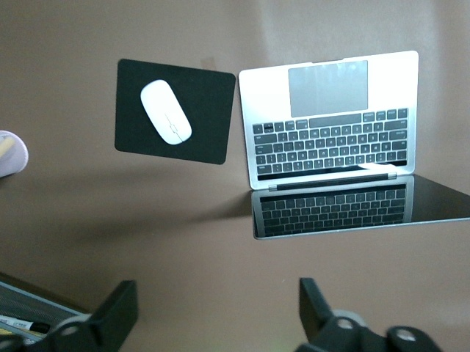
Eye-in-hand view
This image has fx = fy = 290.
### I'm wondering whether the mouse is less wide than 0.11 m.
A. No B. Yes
B.

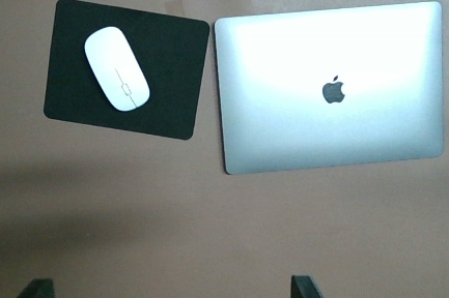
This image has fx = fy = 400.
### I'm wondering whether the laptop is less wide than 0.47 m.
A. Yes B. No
A.

